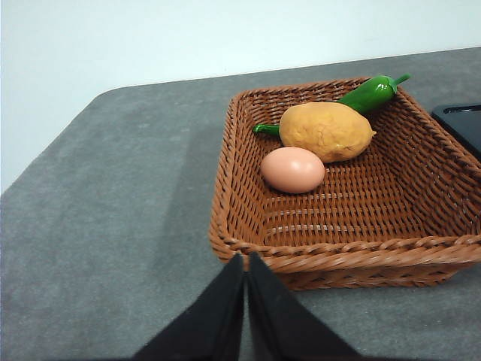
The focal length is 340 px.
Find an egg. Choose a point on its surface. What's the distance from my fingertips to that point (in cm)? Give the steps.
Where the fingertips would meet: at (248, 262), depth ≈ 12.3 cm
Egg: at (293, 169), depth ≈ 30.5 cm
Ahead = object depth - fingertip depth = 30.5 - 12.3 = 18.2 cm
Right of the fingertips ≈ 4.1 cm
Down from the fingertips ≈ -4.0 cm
Straight-line distance = √(ahead² + right² + down²) = √(18.2² + 4.1² + (-4.0)²) = 19.1 cm
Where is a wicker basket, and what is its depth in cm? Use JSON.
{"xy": [391, 218], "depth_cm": 28.9}
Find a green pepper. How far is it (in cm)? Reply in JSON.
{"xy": [374, 92], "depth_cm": 37.0}
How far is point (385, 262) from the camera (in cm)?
18.9
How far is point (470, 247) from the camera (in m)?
0.187
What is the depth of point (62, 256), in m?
0.303
